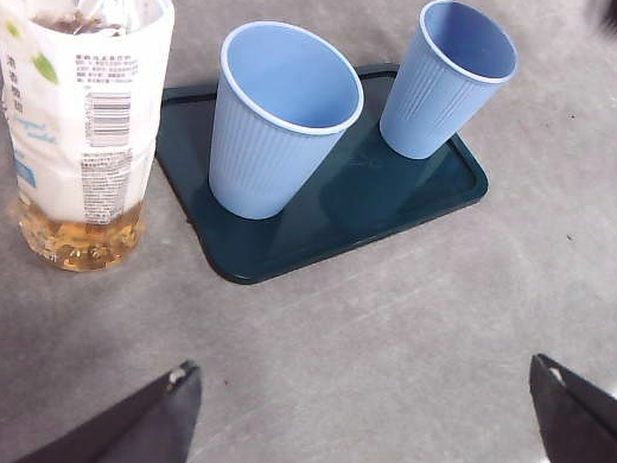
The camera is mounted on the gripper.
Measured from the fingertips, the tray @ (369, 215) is 30.1 centimeters away.
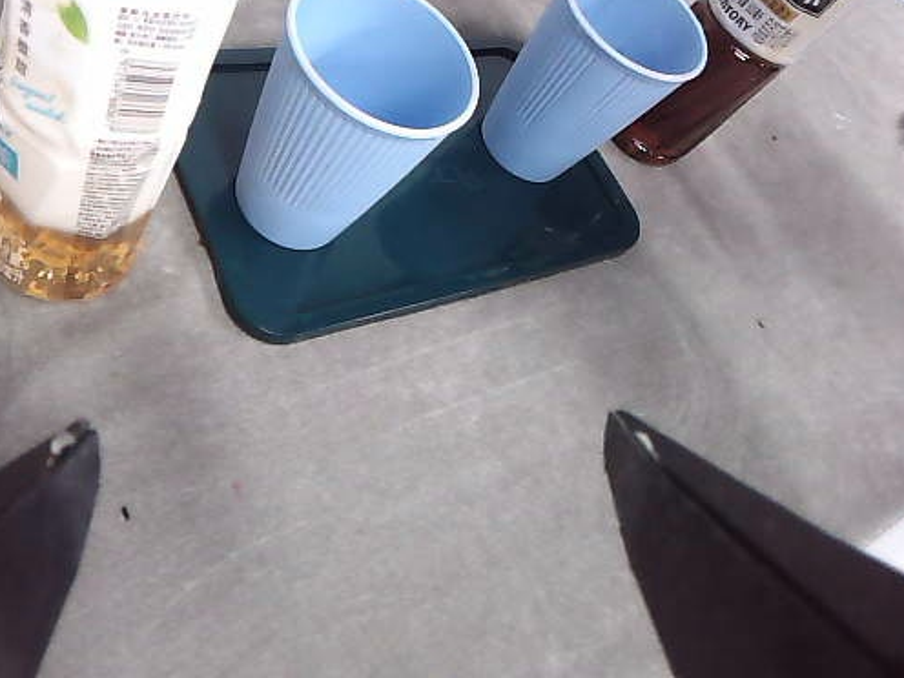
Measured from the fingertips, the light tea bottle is 14.4 centimeters away.
